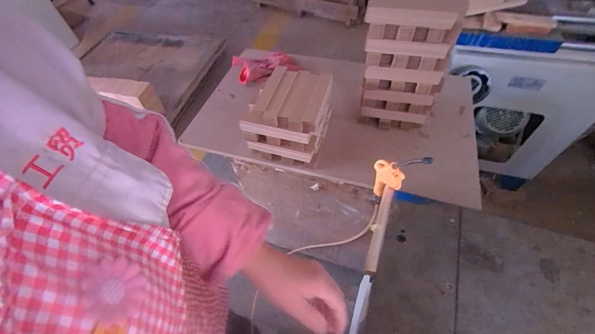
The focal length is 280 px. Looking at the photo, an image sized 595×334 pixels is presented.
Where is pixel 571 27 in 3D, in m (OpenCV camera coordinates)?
(0.871, -0.443, 0.885)

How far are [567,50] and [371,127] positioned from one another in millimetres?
653

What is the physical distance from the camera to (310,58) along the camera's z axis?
92.5 cm

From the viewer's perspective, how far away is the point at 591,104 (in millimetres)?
913

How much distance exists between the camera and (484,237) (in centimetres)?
45.2

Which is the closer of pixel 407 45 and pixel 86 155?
pixel 86 155

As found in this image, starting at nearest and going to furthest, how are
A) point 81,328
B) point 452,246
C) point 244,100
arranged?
point 81,328 < point 452,246 < point 244,100

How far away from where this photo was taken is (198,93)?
2024 millimetres

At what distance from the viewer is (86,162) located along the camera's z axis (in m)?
0.192

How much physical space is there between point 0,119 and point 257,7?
2.833 m

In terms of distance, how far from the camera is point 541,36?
815 millimetres

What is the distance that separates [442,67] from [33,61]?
635 mm

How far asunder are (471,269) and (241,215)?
35.8cm

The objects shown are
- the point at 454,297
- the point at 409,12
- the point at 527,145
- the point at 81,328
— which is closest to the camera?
the point at 81,328

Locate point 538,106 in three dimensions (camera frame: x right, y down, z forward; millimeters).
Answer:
(835, -210, 966)

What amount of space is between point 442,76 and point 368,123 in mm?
204

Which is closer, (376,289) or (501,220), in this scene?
(376,289)

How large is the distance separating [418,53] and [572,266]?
0.442 meters

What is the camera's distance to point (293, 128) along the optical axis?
0.571m

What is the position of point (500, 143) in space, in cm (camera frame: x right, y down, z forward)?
(82.8, -9.6, 113.6)

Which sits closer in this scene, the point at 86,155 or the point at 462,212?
the point at 86,155

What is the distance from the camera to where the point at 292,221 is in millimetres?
934

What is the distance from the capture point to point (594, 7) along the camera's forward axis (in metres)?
0.950
